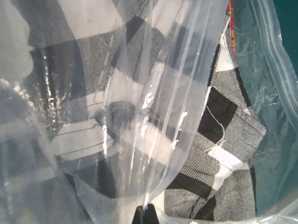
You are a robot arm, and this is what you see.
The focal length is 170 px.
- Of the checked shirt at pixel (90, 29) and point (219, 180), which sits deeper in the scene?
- Point (219, 180)
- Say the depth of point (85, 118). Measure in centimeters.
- 12.4 cm
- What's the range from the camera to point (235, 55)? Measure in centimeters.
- 15.8 cm
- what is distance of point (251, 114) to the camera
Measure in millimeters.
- 155 mm
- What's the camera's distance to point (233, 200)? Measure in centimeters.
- 16.4 cm
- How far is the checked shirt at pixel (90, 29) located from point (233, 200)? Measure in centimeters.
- 18.5 cm
